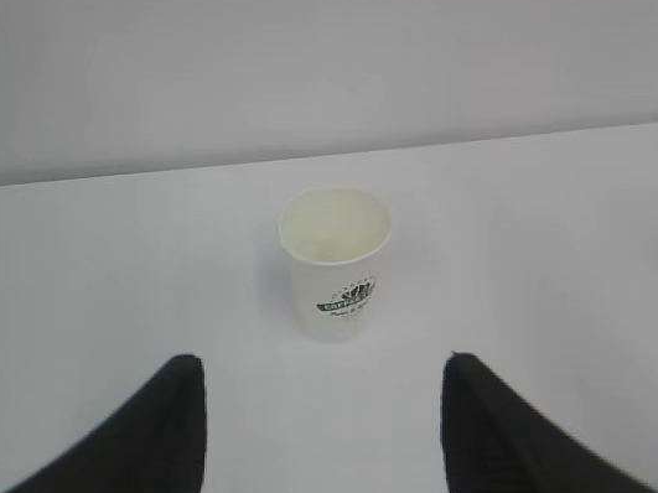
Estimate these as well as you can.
Tell which is farther away: the point at (x=243, y=126) or the point at (x=120, y=403).
The point at (x=243, y=126)
Find the distance between the point at (x=332, y=178) and the camera.
Roughly 68.5 cm
For the log: distance between the point at (x=243, y=126) and the point at (x=566, y=470)?
Roughly 65.9 cm
closer to camera: the point at (x=566, y=470) or the point at (x=441, y=27)?
The point at (x=566, y=470)
Please determine how far apart the point at (x=441, y=27) and the point at (x=451, y=268) are.
Roughly 25.5 cm
Give me the depth of the point at (x=451, y=268).
Roughly 59.2 cm
Give the depth of the point at (x=548, y=40) relative to the camera.
Roughly 67.3 cm
Estimate the distance that separates the point at (x=120, y=403) and the point at (x=332, y=178).
Roughly 32.9 cm
